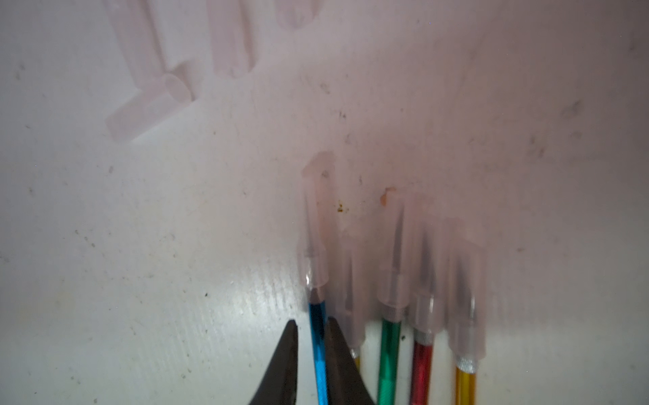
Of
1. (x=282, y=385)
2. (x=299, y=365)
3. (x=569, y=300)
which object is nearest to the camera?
(x=282, y=385)

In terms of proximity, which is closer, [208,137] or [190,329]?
[208,137]

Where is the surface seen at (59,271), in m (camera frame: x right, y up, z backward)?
(-0.149, -0.038, -0.133)

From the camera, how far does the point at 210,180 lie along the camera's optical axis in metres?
0.105

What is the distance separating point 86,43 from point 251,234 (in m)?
0.111

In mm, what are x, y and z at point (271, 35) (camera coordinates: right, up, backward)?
(-17, 61, -89)

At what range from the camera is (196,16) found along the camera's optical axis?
0.092 metres

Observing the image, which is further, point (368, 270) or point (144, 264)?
point (144, 264)

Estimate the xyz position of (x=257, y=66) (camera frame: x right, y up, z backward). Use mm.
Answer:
(-23, 51, -92)

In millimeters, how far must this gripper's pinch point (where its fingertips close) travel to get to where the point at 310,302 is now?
12

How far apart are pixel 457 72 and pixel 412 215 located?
5.1 centimetres

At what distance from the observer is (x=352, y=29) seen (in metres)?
0.084

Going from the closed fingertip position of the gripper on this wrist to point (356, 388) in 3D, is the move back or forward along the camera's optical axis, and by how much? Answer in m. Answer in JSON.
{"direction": "back", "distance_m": 0.031}

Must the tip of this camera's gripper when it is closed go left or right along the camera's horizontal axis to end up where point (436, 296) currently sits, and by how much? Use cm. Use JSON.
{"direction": "right", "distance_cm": 4.9}

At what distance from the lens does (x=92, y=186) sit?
0.385 ft

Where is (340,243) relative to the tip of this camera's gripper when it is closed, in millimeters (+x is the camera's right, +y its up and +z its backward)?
(11, 34, -4)

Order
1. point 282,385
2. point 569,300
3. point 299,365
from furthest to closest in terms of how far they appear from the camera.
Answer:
point 299,365 → point 569,300 → point 282,385

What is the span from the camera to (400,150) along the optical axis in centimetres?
8.8

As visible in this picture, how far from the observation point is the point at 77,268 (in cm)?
13.0

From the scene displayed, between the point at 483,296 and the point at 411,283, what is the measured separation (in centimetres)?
2.8

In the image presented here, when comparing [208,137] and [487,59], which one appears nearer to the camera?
[487,59]

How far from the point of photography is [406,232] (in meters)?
0.093

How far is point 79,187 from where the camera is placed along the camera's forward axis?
0.391 ft

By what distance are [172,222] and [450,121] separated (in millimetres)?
129

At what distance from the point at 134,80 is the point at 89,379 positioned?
0.177 m

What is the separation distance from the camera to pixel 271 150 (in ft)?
0.319

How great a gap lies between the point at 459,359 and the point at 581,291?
0.051 m
